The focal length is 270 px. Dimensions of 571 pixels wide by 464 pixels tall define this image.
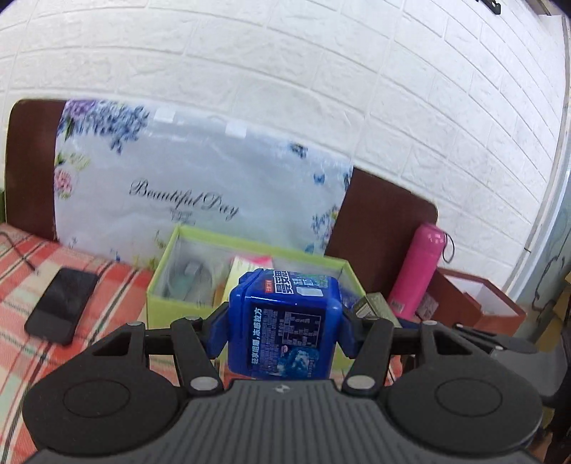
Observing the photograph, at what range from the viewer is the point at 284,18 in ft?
0.967

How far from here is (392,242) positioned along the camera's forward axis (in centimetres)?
45.9

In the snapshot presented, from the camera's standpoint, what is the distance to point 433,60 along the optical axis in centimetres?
34.0

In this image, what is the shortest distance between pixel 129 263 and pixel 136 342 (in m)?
0.391

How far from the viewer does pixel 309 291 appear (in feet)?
0.423

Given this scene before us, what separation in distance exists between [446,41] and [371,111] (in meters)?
0.247

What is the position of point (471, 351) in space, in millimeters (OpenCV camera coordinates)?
(64, 37, 67)

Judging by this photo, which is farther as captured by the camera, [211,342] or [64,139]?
[64,139]

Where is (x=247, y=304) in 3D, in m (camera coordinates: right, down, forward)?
(-0.016, 0.029, 0.121)

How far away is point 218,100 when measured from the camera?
0.342 metres

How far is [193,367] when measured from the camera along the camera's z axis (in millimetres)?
66

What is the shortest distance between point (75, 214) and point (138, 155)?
0.534ft

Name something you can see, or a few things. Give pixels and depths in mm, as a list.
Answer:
- black phone (62,302): 255 mm
- blue plastic gum box (286,322): 119 mm
- green storage box (186,293): 326 mm

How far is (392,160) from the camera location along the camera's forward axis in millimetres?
418

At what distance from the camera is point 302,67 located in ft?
1.102

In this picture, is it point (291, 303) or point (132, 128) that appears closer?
point (291, 303)

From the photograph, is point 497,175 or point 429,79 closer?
point 429,79

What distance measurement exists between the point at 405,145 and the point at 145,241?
47.2 cm
